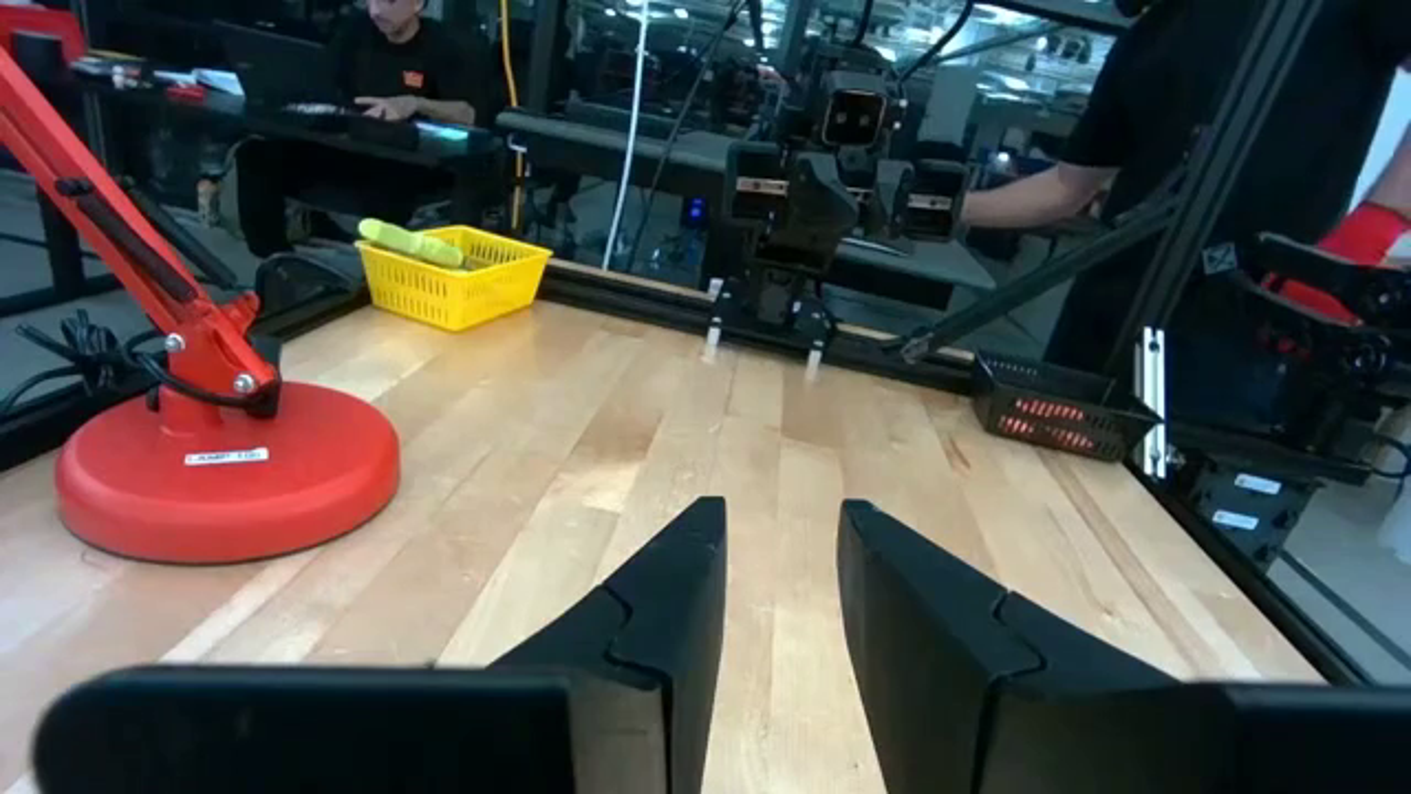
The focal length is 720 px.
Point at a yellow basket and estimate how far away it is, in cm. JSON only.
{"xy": [453, 298], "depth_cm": 60.6}
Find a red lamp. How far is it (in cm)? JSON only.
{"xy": [223, 475], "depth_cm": 33.2}
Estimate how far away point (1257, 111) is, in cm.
62.0
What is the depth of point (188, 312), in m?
0.34
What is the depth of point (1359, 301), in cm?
67.4
